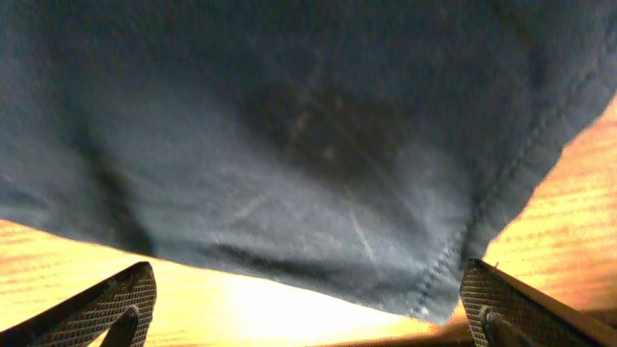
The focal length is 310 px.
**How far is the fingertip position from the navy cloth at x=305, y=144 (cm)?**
4.4

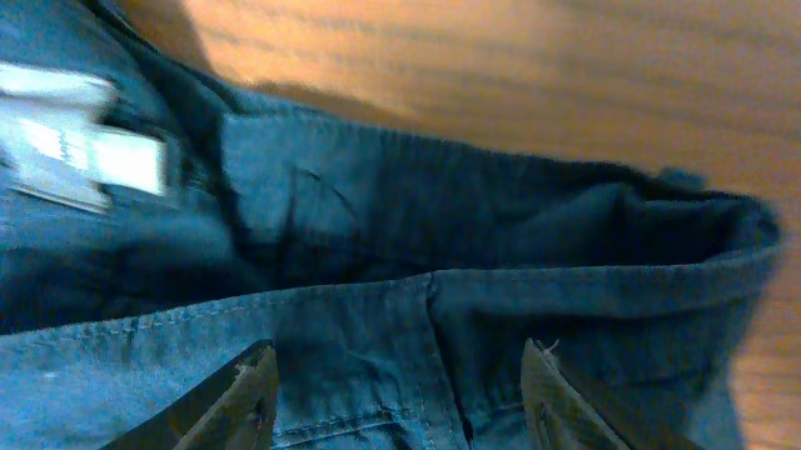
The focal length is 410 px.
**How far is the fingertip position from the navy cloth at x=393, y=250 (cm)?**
5.0

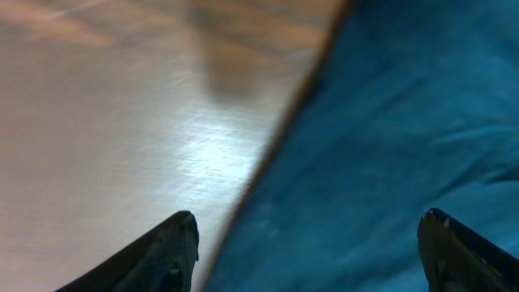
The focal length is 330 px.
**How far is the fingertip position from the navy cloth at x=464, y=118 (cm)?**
11.8

